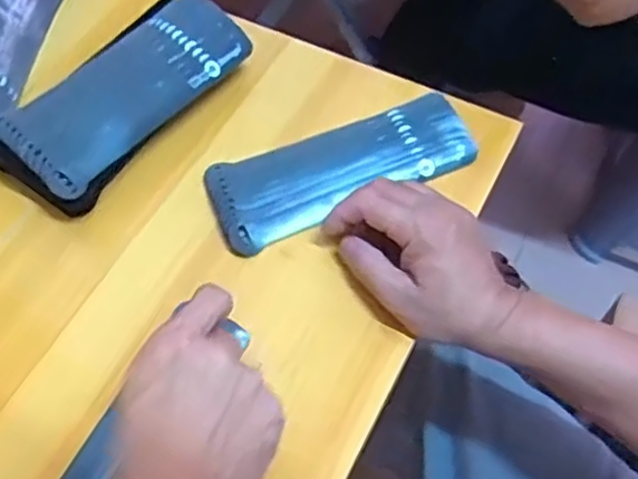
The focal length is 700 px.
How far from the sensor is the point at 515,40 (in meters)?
0.762

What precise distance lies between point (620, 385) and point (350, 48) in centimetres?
66.1

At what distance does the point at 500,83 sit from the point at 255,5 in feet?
1.202

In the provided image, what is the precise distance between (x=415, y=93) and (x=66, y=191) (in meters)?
0.291

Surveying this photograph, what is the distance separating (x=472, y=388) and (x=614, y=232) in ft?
1.693

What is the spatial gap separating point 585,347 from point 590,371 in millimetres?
14

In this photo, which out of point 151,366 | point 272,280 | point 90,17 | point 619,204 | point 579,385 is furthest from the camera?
point 619,204

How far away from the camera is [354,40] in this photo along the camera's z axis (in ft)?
3.102

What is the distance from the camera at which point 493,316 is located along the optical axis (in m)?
0.435

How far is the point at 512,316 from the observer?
17.15 inches

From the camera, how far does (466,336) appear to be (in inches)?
17.47

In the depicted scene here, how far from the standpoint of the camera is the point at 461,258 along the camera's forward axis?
0.440m

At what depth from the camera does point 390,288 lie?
455 mm

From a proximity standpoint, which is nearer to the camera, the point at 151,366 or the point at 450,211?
the point at 151,366

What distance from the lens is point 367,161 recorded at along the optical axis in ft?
1.776

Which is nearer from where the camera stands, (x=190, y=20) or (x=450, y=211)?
(x=450, y=211)

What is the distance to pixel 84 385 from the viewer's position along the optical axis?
47.8cm

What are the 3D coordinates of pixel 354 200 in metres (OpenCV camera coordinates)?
(0.023, -0.026, 0.458)

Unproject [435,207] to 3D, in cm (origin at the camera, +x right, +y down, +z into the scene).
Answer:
(7.7, -2.1, 46.1)

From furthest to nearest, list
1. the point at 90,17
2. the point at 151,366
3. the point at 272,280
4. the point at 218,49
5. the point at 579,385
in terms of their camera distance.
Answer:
the point at 90,17 → the point at 218,49 → the point at 272,280 → the point at 579,385 → the point at 151,366

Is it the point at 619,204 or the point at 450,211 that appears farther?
the point at 619,204

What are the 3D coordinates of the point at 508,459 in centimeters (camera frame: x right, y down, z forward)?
(15.0, 17.5, 55.6)
